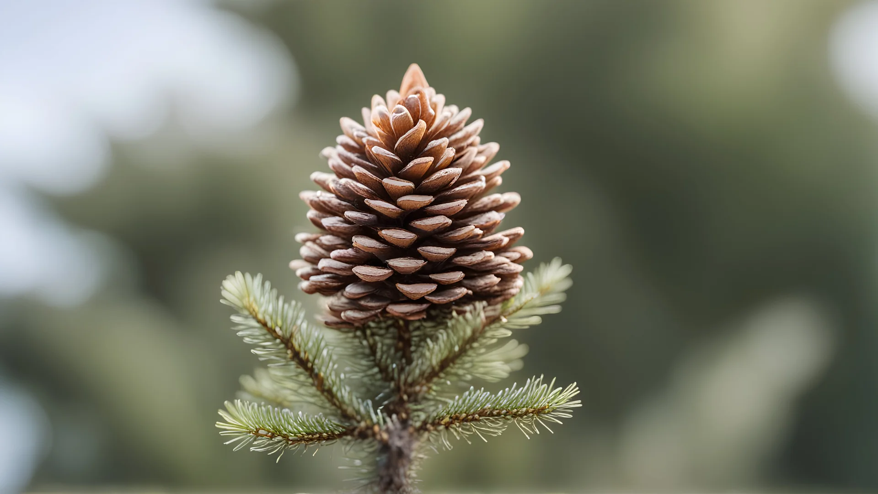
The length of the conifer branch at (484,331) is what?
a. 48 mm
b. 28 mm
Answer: a. 48 mm
